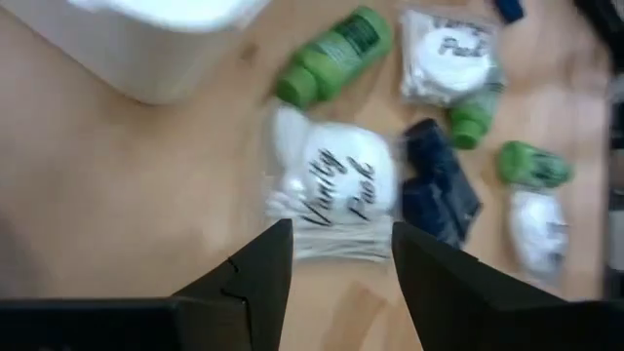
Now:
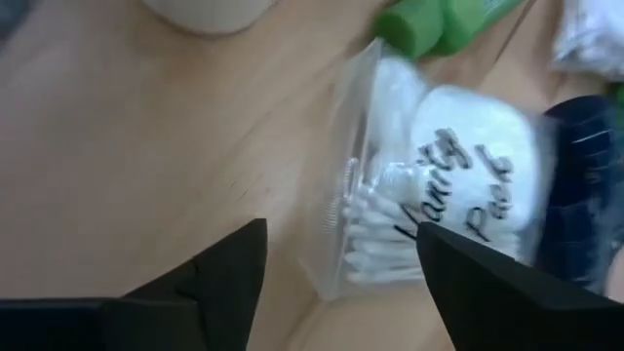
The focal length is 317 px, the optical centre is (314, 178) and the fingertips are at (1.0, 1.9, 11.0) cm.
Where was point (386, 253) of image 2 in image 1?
[302, 237]
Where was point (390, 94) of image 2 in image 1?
[288, 132]
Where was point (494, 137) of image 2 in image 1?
[359, 152]
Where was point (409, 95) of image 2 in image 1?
[299, 131]
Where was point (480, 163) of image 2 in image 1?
[352, 169]
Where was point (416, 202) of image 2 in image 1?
[314, 199]
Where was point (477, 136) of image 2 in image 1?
[347, 152]
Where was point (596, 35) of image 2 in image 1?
[422, 80]
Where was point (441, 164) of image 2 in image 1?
[326, 172]
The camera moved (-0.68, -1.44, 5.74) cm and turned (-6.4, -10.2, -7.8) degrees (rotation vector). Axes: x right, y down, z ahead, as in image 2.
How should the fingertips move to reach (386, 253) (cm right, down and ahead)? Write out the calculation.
Same point in image 1: (302, 237)
Lens distortion: small
Corrected for the turn = (302, 237) rotated by (6.4, 10.2, 7.8) degrees = (353, 203)
Parallax in y = 203 - 253 = -50 px
Pixels from centre = 203 - 178 = 25 px
Depth = (focal length * move down - pixels from centre * move ahead) / parallax = (317 * (-1.44) - 25 * 5.74) / (-50) = (-456.48 - 143.5) / (-50) = -599.98 / (-50) = 12.0 cm
Right of the camera = (x - centre x) * depth / focal length = (386 - 314) * 12.0 / 317 = 2.7 cm
Down from the camera = (y - centre y) * depth / focal length = (253 - 178) * 12.0 / 317 = 2.8 cm
From the fingertips = (right, down, depth) - fingertips = (2.7, 2.8, 12.0) - (1.0, 1.9, 11.0) = (1.7, 0.9, 1.0) cm
Would closing now pinch that exact spot? maybe
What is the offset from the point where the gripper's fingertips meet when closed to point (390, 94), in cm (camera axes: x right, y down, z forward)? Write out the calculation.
Same point in image 1: (288, 132)
Lens distortion: small
Corrected for the turn = (288, 132) rotated by (6.4, 10.2, 7.8) degrees = (354, 96)
Parallax in x = 354 - 390 = -36 px
Pixels from centre = 354 - 314 = 40 px
Depth = (focal length * move right - pixels from centre * move ahead) / parallax = (317 * (-0.68) - 40 * 5.74) / (-36) = (-215.56 - 229.6) / (-36) = -445.16 / (-36) = 12.4 cm
Right of the camera = (x - centre x) * depth / focal length = (390 - 314) * 12.4 / 317 = 3.0 cm
Down from the camera = (y - centre y) * depth / focal length = (94 - 178) * 12.4 / 317 = -3.3 cm
From the fingertips = (right, down, depth) - fingertips = (3.0, -3.3, 12.4) - (1.0, 1.9, 11.0) = (2.0, -5.2, 1.4) cm
Would closing now pinch that exact spot? no
